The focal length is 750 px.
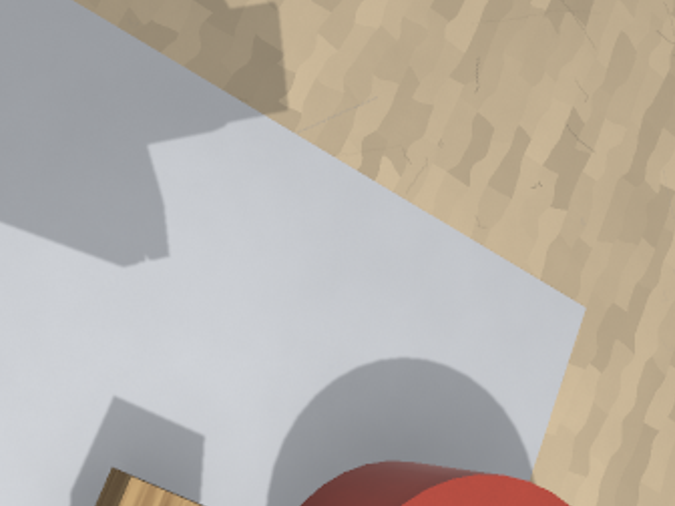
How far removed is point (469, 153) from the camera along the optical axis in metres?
0.288

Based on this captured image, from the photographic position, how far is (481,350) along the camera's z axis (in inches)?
10.80

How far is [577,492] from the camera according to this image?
283 mm

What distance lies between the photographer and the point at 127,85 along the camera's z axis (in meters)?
0.233

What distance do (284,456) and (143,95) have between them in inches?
4.84

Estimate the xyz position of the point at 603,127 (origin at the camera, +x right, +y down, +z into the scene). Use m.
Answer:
(0.102, -0.048, 0.319)

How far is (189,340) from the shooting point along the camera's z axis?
227 mm

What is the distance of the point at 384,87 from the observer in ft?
0.907

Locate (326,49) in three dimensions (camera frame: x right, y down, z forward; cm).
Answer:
(-0.5, -7.0, 26.8)

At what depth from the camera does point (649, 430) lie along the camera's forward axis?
303mm

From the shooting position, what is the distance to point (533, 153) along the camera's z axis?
0.988 ft

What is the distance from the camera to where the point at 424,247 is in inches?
10.69

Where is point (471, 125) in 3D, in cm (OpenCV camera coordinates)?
(4.7, -4.6, 29.0)
